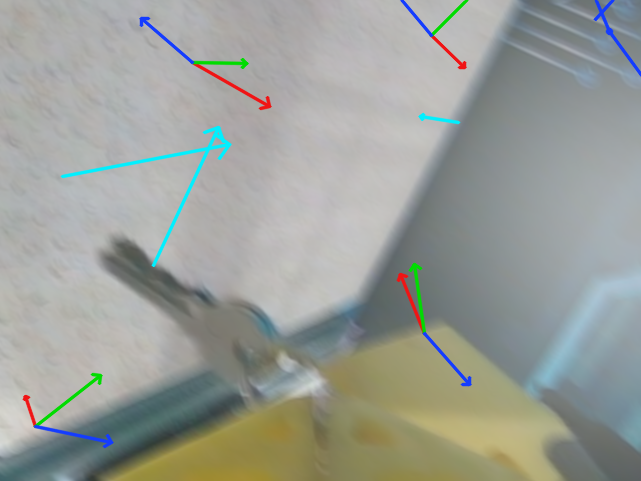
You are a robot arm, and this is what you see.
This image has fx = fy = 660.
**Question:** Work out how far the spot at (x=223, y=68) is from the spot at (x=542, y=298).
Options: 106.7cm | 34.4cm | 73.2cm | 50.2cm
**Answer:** 50.2cm

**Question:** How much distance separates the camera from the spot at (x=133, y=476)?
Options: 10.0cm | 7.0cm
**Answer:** 7.0cm

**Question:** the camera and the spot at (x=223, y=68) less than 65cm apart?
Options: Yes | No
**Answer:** Yes

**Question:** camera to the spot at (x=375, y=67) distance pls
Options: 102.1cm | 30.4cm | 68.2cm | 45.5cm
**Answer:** 45.5cm

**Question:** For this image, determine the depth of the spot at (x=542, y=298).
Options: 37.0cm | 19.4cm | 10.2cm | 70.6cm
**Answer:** 70.6cm

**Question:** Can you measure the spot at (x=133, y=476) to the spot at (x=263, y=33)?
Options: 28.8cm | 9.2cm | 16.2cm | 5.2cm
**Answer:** 28.8cm

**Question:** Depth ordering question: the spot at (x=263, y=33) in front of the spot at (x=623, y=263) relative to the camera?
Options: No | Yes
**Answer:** Yes

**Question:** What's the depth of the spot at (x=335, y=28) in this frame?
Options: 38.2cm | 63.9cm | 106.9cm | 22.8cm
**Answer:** 38.2cm

